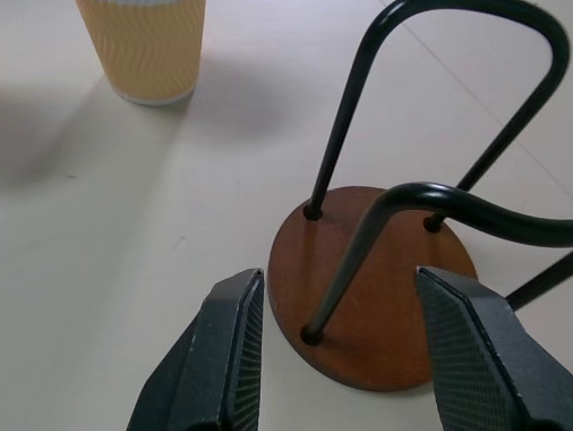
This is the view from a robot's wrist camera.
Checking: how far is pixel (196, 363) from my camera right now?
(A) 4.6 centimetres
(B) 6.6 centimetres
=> (B) 6.6 centimetres
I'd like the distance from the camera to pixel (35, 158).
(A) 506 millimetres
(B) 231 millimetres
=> (B) 231 millimetres
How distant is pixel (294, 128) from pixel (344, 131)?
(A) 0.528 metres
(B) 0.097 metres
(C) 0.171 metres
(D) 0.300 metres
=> (B) 0.097 metres
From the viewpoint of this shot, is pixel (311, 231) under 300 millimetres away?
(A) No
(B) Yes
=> (B) Yes
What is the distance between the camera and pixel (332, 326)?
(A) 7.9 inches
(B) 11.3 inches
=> (A) 7.9 inches
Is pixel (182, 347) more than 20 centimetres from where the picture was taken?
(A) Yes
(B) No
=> (B) No
